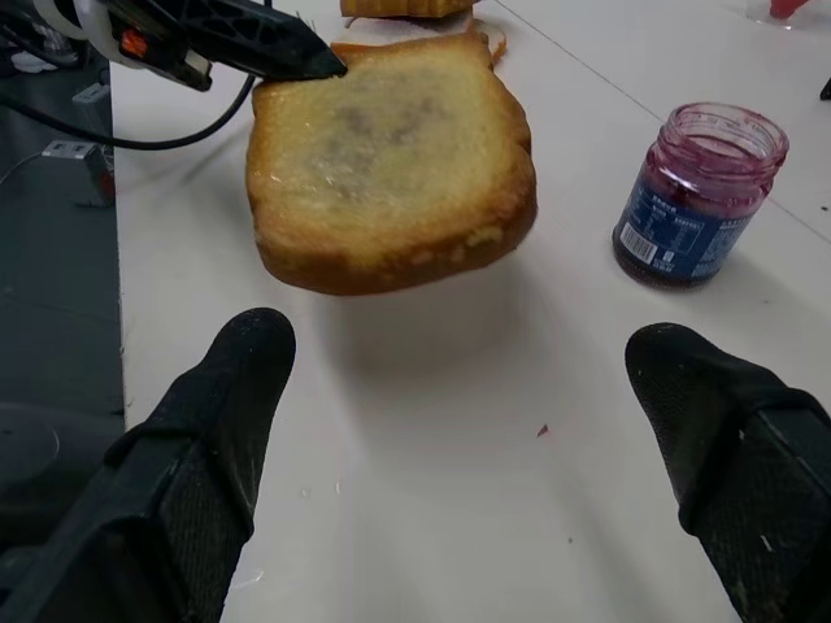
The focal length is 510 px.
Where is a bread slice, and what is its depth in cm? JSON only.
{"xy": [391, 181], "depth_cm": 18.9}
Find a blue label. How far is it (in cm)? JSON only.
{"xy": [684, 243], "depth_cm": 24.4}
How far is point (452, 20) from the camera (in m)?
0.43
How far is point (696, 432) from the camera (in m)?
0.08
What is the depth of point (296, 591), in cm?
17.6
